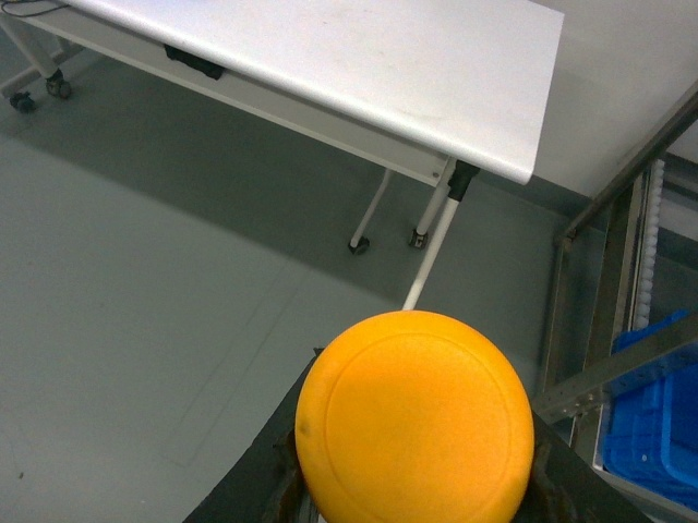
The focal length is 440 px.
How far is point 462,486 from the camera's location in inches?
2.45

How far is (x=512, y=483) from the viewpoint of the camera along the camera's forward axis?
0.064m

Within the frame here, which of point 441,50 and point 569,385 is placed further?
point 569,385

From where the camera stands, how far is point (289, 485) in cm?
6.3

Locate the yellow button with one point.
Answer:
(416, 420)

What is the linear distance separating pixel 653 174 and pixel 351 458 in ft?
4.903

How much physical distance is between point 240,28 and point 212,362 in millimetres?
755

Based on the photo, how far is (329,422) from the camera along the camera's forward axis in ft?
0.217

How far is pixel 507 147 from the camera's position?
0.560 metres

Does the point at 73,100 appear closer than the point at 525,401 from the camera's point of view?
No

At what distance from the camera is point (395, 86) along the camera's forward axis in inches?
23.16

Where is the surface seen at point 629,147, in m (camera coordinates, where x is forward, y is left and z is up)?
(1.294, -0.822, 0.378)

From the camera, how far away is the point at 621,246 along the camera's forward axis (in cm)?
111.4

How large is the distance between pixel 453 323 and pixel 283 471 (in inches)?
1.40

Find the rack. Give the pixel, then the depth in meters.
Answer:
[612,272], 1.104 meters

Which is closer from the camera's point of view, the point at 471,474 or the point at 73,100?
the point at 471,474

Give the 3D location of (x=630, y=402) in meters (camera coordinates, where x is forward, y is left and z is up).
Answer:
(0.836, -0.532, -0.251)

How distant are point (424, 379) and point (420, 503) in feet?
0.057

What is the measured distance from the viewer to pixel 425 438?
64 millimetres
